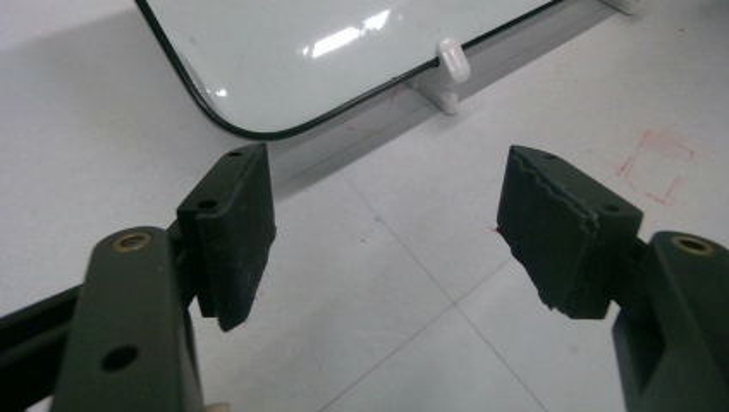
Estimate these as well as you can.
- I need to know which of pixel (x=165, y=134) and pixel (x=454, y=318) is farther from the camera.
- Pixel (x=165, y=134)
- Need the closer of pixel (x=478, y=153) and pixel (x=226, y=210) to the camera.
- Pixel (x=226, y=210)
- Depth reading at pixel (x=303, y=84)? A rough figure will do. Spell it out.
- Sixteen centimetres
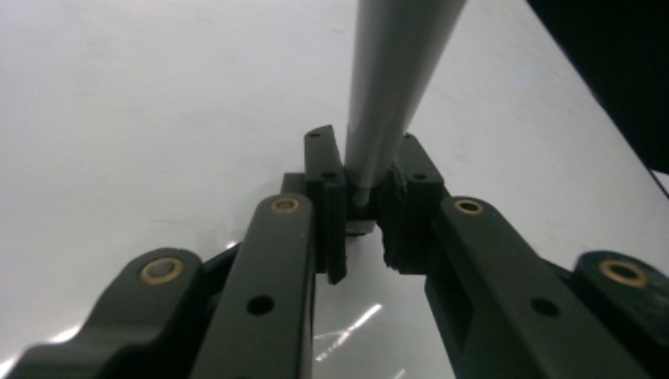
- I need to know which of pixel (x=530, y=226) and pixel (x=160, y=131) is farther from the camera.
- Pixel (x=530, y=226)
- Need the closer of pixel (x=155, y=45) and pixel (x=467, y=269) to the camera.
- Pixel (x=467, y=269)
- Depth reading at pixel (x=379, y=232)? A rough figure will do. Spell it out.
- Twelve centimetres
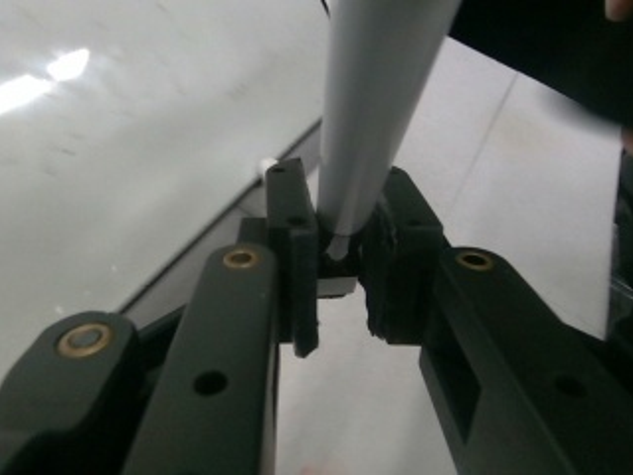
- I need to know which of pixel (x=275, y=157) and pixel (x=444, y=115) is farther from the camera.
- Pixel (x=444, y=115)
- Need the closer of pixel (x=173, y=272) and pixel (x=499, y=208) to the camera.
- Pixel (x=173, y=272)
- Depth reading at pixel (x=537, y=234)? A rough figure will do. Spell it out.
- Twenty-eight centimetres
